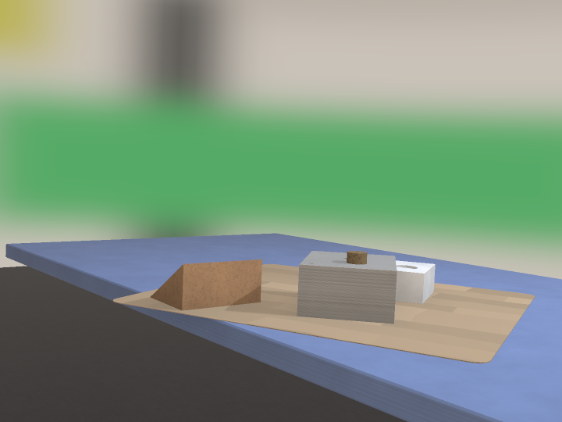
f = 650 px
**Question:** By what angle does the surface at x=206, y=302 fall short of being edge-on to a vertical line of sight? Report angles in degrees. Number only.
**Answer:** 0

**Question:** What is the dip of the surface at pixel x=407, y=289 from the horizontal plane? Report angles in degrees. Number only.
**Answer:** 90

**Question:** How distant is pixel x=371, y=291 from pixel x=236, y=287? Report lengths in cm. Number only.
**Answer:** 17.8

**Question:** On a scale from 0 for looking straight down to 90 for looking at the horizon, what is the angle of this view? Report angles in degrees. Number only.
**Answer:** 86

